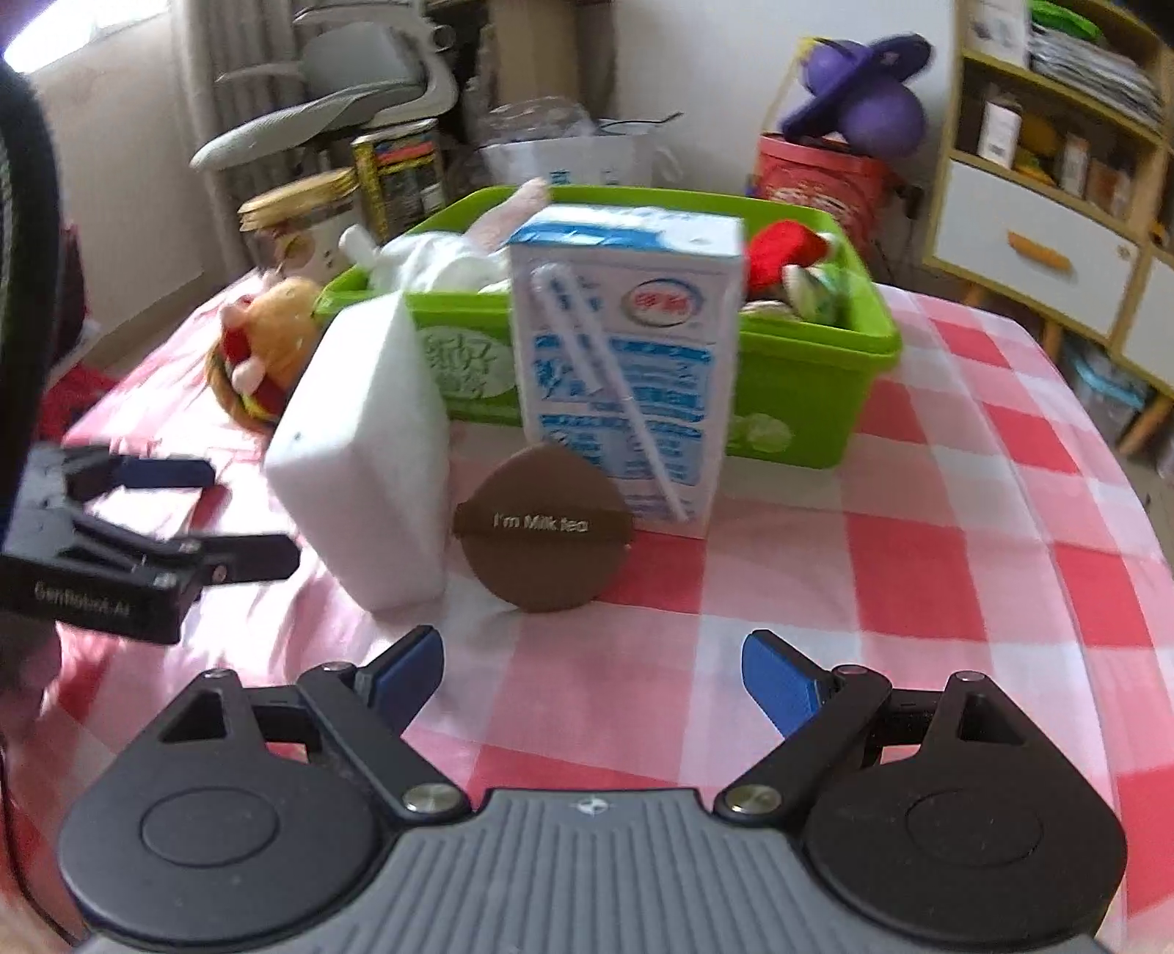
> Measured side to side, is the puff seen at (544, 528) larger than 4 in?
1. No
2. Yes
1.
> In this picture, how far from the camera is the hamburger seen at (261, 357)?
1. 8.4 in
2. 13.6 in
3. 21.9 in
1.
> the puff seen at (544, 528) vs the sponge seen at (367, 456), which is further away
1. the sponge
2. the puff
2.
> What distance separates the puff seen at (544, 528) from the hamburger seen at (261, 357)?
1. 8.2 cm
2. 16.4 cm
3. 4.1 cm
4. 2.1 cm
2.
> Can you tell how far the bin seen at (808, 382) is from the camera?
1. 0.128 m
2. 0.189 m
2.
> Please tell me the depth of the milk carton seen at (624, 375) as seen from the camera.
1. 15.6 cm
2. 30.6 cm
1.
